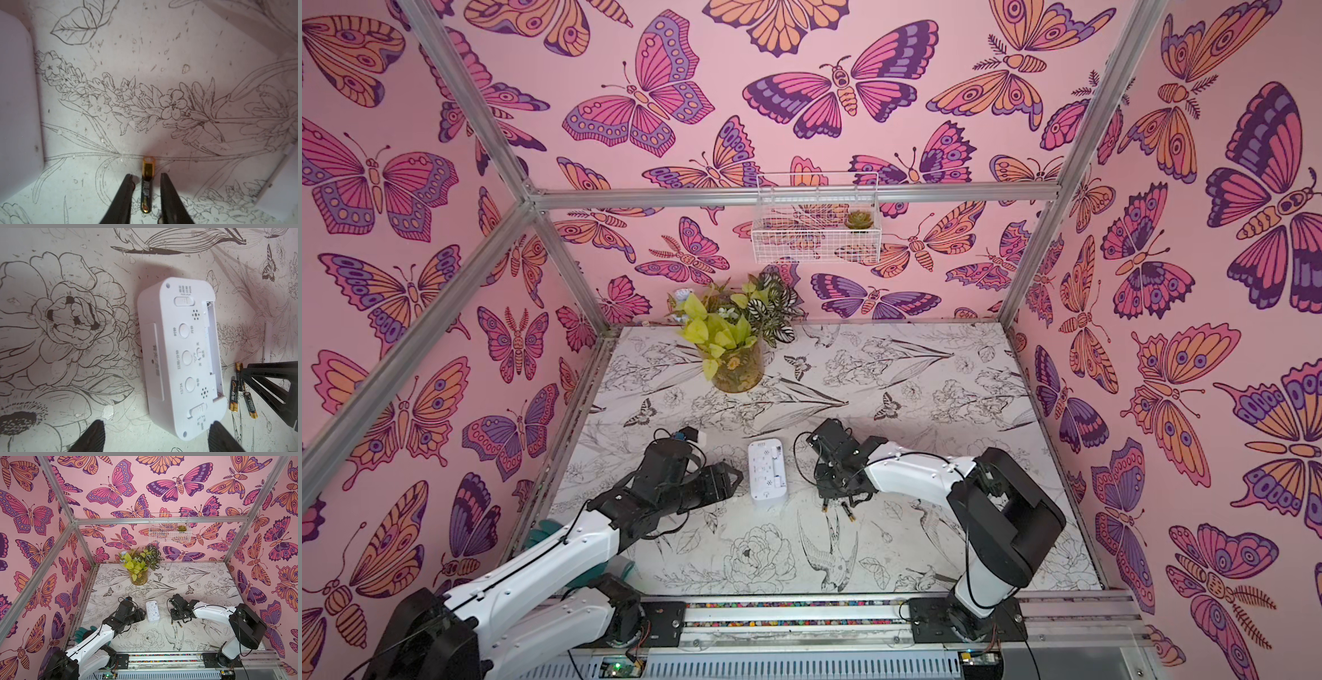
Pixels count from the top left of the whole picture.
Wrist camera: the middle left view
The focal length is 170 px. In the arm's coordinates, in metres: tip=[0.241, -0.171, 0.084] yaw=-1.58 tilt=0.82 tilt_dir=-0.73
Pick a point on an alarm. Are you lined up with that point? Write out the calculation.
Alarm: at (185, 357)
Going straight down, the gripper lands at: (112, 401)
Offset right in the picture: about 0.049 m
Offset up in the picture: about 0.038 m
Picture right, in the arm's axes = (cos(yaw), sin(yaw)) = (cos(-1.58), sin(-1.58)) = (-0.009, -1.000)
Picture up, in the arm's axes = (-sin(yaw), cos(yaw)) = (1.000, -0.009)
Move = offset right * picture right + offset up * picture up = 0.049 * (-0.009, -1.000) + 0.038 * (1.000, -0.009) = (0.038, -0.049) m
Target = tip + move = (0.241, -0.171) + (0.038, -0.049) = (0.279, -0.220) m
Length of the move = sqrt(0.038^2 + (-0.049)^2) = 0.062 m
Lined up (within 0.02 m)? 0.062 >= 0.02, so no
